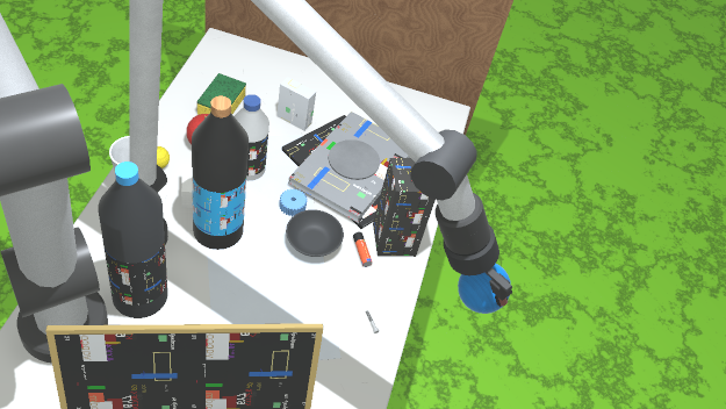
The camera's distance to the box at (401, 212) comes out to 133 cm.
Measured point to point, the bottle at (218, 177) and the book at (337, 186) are 30 cm apart.
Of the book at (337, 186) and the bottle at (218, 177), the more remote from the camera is the book.
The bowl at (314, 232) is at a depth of 143 cm.
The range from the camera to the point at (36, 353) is 119 cm.
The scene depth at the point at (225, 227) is 134 cm.
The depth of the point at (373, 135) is 158 cm.
